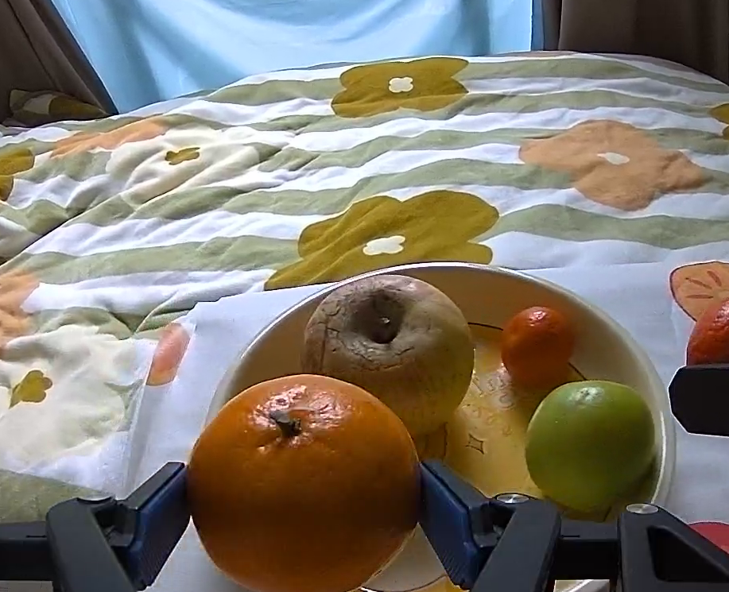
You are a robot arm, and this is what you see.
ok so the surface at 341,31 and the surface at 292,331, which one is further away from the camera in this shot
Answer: the surface at 341,31
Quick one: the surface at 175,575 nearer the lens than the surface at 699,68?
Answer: yes
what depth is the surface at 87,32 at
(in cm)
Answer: approx. 139 centimetres
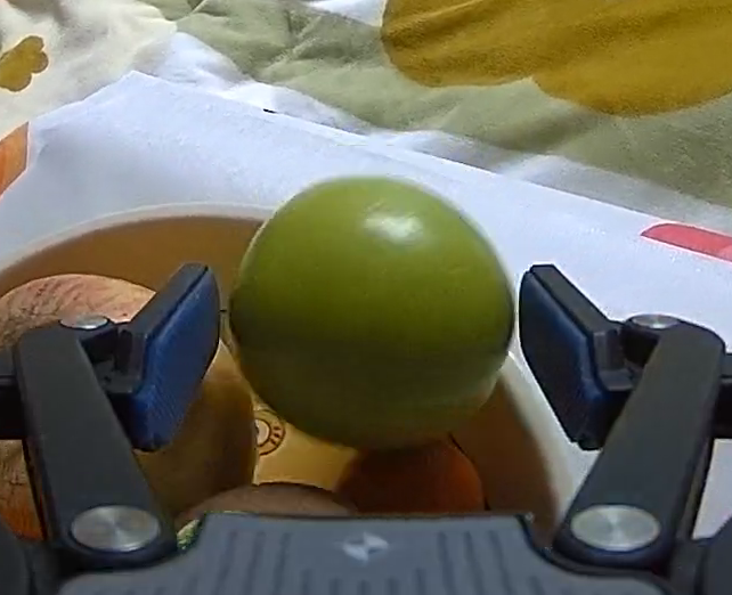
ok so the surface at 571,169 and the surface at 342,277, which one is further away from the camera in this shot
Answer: the surface at 571,169
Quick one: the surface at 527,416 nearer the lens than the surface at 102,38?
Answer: yes
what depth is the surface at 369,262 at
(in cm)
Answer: approx. 13 centimetres
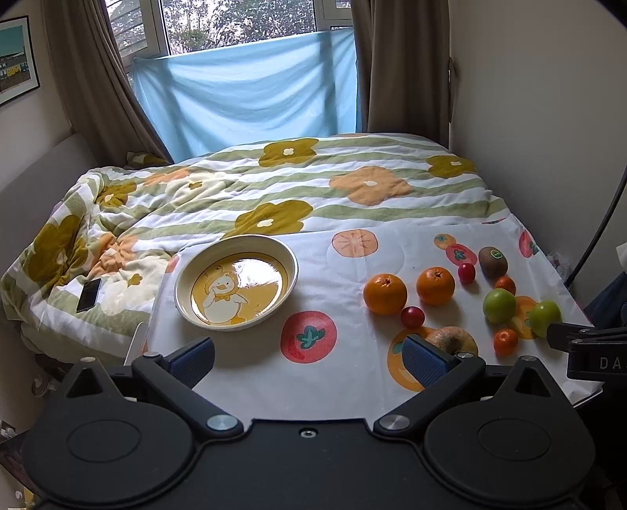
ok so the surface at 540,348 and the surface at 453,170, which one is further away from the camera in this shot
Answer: the surface at 453,170
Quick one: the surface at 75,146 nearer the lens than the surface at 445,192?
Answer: no
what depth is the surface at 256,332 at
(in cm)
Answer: approx. 40 centimetres
